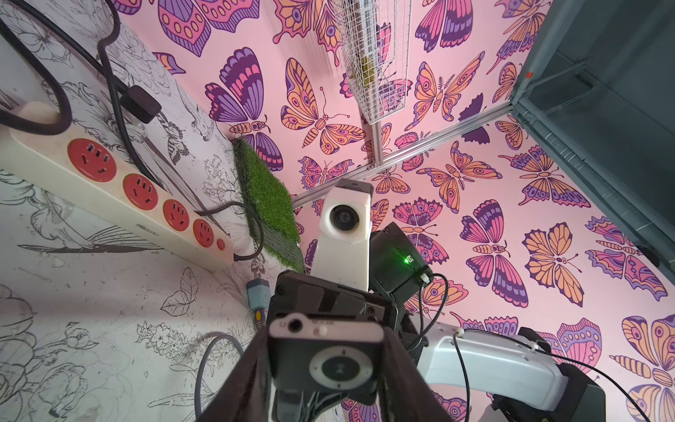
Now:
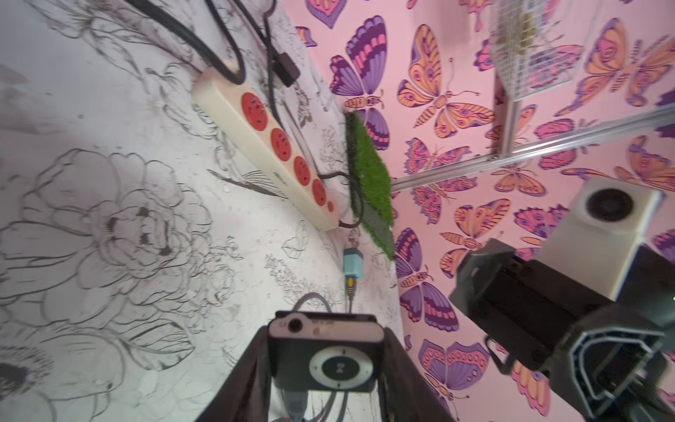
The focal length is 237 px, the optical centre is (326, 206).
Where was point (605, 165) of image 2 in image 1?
[440, 164]
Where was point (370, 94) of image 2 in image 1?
[255, 119]
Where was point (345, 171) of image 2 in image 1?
[238, 199]
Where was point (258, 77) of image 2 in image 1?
[101, 114]
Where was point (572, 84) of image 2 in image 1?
[410, 107]
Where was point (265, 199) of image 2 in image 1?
[128, 258]
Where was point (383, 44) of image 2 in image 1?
[257, 74]
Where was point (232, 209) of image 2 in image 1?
[72, 285]
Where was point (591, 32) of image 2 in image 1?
[411, 71]
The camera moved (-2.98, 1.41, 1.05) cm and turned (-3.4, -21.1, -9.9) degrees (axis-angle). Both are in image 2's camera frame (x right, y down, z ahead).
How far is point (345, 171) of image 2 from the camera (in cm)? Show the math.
Match in image 1: (238, 199)
Lens distortion: small
Corrected for the turn = (238, 199) rotated by (3.4, 21.1, 9.9) degrees = (332, 179)
Disparity in x = 332 − 345 = -13 px
Pixels from centre = 332 − 326 = 6 px
Depth = (focal length × move right − pixels from centre × move ahead) / disparity = (237 × (-2.98) − 6 × 1.05) / (-13) = (-706.26 − 6.3) / (-13) = -712.56 / (-13) = 54.8 cm
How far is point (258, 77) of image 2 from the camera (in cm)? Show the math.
Match in image 1: (101, 114)
Lens distortion: small, but non-square pixels can throw off triangulation
Estimated depth ≈ 31.3 cm
